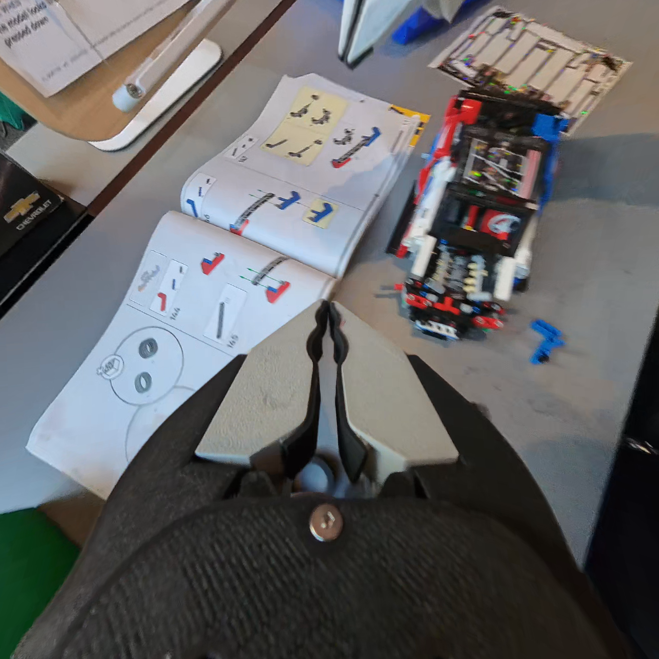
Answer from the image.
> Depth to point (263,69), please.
approx. 385 mm
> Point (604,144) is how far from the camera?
approx. 329 mm
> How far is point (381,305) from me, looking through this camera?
approx. 284 mm
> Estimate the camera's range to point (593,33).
approx. 380 mm
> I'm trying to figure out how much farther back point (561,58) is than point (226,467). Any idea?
approx. 306 mm
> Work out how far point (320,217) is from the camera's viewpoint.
approx. 281 mm
